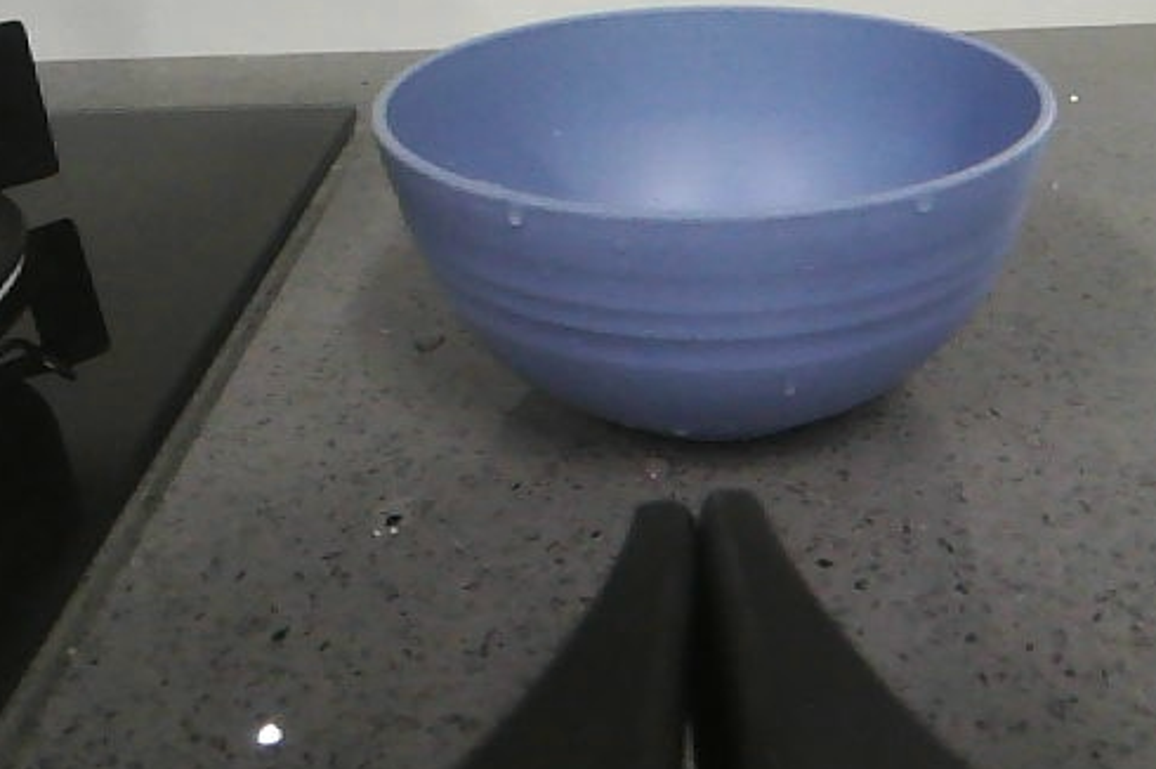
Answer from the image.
- Let's figure out how wide the blue bowl at (716, 234) is. Give it in mm. Format: JSON
- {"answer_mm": 122}
- From this vantage point, how far off is the blue bowl at (716, 234) (mm)? Format: JSON
- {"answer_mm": 195}
